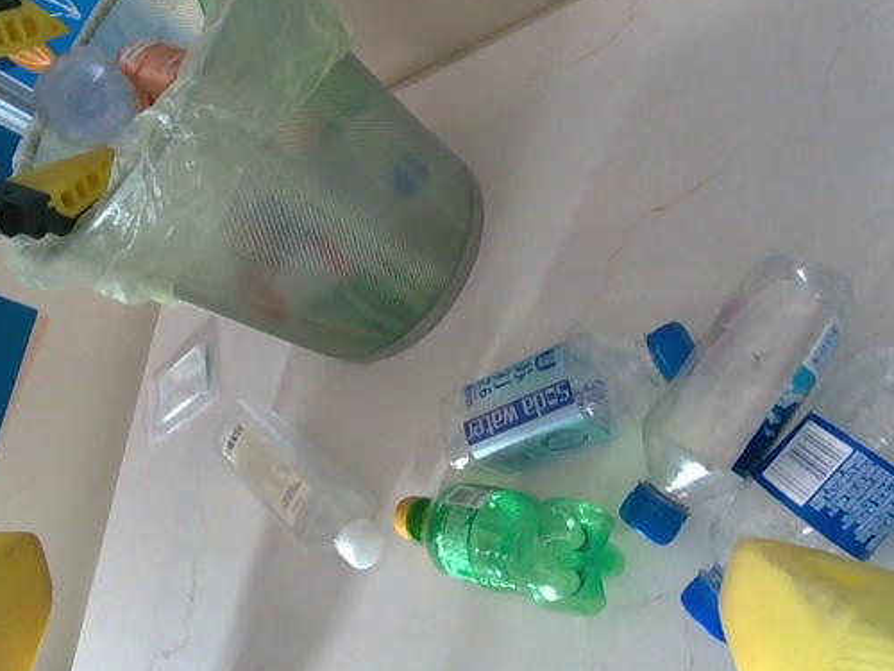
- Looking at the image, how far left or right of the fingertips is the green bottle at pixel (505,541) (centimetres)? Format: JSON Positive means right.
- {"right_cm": 7.0}
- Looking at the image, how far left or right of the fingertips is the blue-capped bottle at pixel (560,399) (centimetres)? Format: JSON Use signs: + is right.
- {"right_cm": 10.3}
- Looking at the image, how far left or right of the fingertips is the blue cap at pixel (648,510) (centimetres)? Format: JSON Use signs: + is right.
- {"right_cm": 14.0}
